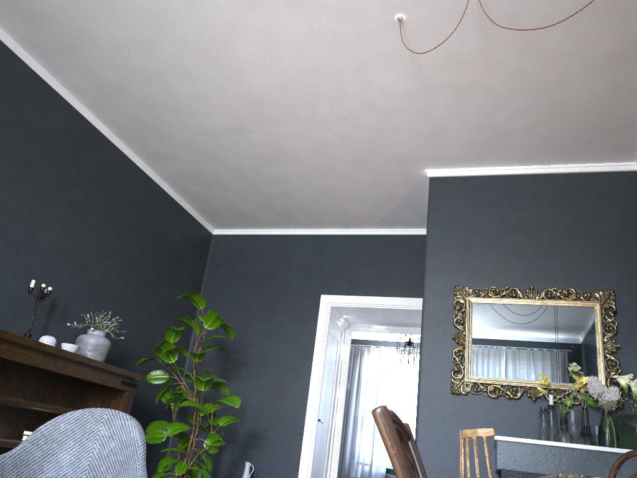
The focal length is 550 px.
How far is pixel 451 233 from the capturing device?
4.20 metres

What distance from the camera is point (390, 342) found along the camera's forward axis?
10022 millimetres

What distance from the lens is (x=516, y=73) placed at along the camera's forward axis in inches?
129

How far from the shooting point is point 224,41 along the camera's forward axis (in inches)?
131

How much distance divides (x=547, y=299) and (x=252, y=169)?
2.58 metres

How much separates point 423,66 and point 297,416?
332 cm

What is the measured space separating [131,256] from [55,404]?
1.38 metres

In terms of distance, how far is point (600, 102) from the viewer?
11.3 feet

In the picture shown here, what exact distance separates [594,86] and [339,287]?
297 cm

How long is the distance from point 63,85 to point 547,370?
3.89m

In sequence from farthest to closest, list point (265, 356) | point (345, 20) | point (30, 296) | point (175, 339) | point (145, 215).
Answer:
1. point (265, 356)
2. point (145, 215)
3. point (175, 339)
4. point (30, 296)
5. point (345, 20)

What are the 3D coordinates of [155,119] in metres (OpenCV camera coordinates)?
(-1.25, -0.99, 4.23)

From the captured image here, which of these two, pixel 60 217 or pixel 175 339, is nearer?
pixel 60 217

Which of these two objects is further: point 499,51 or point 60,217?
point 60,217

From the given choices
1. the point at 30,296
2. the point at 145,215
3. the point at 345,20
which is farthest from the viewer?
the point at 145,215

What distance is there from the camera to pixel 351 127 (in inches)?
158

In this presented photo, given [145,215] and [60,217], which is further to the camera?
[145,215]

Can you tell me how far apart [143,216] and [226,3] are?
2.42 metres

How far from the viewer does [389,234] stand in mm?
5582

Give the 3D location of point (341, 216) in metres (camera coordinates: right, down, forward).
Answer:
(0.22, -0.31, 5.46)

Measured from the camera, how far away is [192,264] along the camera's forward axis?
577cm

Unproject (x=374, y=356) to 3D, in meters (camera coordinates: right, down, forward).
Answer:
(1.00, 1.94, 9.79)

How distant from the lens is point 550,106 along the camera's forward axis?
3.52 metres
